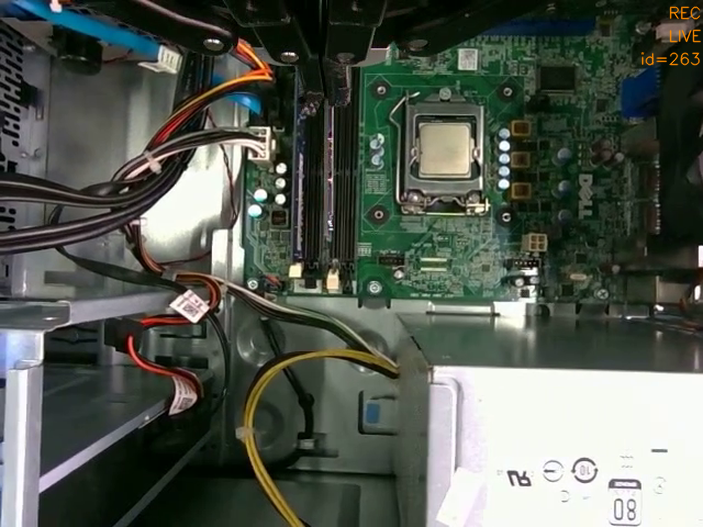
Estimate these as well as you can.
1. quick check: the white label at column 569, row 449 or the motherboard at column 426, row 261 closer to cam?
Closer: the white label
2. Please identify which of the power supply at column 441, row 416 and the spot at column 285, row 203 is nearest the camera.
I'd say the power supply at column 441, row 416.
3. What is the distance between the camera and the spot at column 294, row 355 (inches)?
Roughly 8.8 inches from the viewpoint.
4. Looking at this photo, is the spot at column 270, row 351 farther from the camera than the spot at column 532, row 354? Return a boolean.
true
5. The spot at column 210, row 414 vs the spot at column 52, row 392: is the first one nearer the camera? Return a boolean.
false
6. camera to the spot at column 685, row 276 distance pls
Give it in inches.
Roughly 8.4 inches from the viewpoint.
